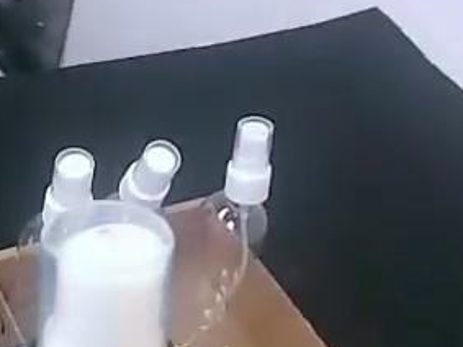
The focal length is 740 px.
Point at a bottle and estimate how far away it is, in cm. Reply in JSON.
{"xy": [148, 177], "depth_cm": 35.9}
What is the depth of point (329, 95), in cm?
66.9
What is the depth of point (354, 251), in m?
0.55
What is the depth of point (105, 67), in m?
0.63
